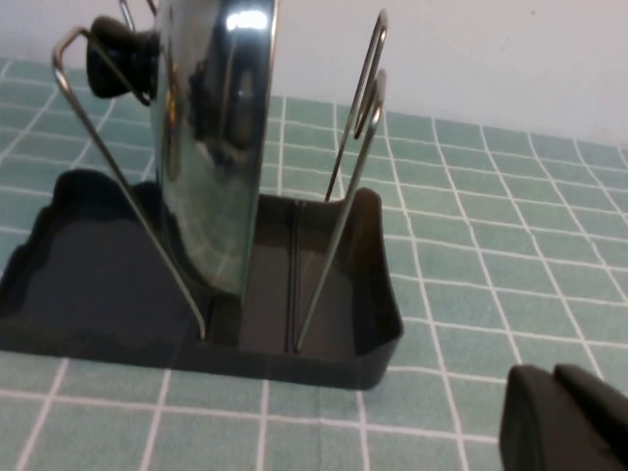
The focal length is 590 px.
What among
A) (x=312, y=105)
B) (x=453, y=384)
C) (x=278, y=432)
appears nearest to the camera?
(x=278, y=432)

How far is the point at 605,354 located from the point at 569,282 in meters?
0.07

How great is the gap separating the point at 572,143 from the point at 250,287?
446mm

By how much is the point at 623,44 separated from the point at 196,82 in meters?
0.53

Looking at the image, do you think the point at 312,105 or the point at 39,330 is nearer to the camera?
the point at 39,330

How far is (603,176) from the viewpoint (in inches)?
23.92

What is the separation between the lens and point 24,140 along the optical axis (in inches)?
18.21

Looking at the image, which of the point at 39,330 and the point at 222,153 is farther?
the point at 39,330

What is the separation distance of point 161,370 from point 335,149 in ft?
0.97

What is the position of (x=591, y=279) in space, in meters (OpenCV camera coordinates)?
(0.216, 0.024, 0.464)

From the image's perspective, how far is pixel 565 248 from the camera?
49.1cm

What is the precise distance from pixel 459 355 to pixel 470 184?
217 mm

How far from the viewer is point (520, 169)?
58.3 centimetres

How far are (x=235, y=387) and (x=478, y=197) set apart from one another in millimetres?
306

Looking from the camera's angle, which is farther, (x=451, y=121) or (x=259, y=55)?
(x=451, y=121)

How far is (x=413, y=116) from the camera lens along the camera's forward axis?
62.2cm

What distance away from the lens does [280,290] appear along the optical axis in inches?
15.03

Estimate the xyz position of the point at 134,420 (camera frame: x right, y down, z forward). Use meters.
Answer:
(-0.086, 0.083, 0.290)

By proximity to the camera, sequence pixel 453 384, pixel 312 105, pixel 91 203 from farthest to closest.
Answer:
1. pixel 312 105
2. pixel 91 203
3. pixel 453 384

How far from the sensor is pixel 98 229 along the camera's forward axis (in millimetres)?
395

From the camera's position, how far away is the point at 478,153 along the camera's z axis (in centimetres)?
59.1

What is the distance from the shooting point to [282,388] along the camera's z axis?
0.32 m

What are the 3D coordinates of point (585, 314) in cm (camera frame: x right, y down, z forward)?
(19.5, 4.7, 42.9)
